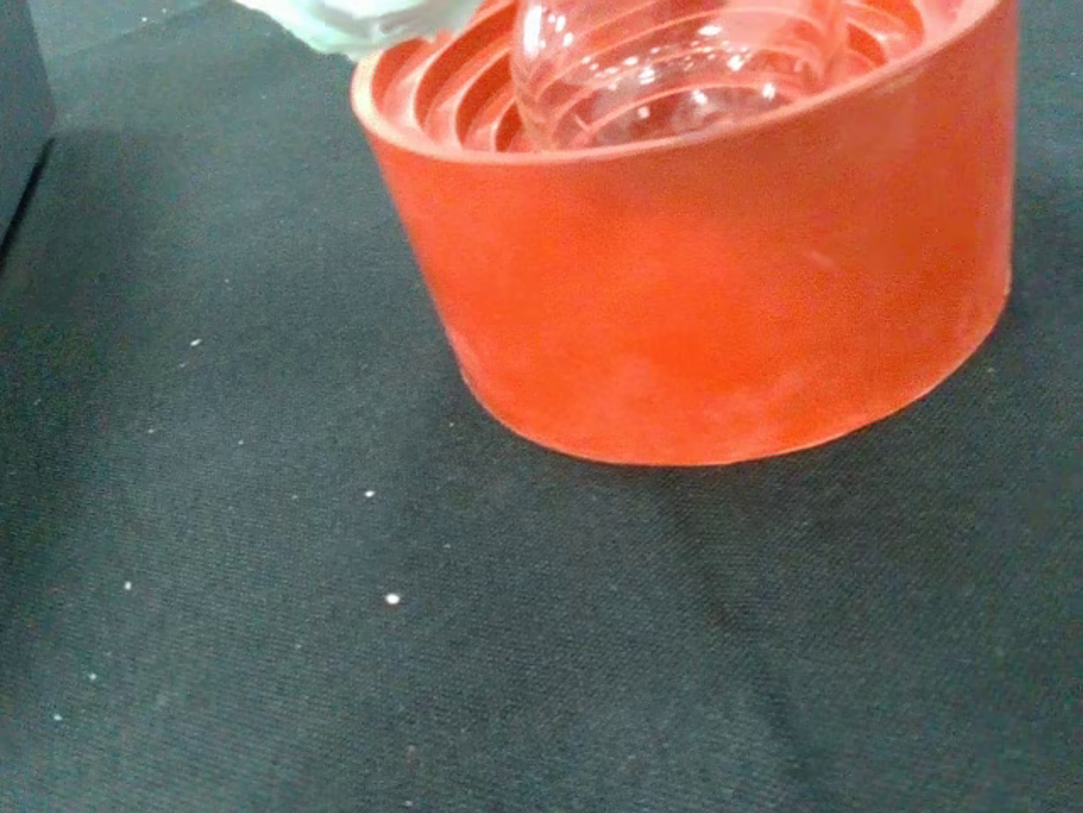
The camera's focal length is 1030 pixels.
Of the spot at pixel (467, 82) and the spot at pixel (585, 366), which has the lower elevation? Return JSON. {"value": "spot at pixel (585, 366)"}
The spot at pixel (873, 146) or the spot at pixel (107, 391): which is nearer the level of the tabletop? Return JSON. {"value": "spot at pixel (107, 391)"}
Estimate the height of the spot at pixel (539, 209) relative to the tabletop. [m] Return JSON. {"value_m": 0.042}
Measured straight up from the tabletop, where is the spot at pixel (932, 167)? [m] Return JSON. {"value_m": 0.034}
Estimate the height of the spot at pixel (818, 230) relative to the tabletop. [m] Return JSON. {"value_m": 0.033}
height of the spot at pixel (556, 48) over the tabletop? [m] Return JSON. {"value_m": 0.047}
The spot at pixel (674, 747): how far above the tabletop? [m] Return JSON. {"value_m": 0.000}
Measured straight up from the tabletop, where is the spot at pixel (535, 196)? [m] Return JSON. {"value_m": 0.044}
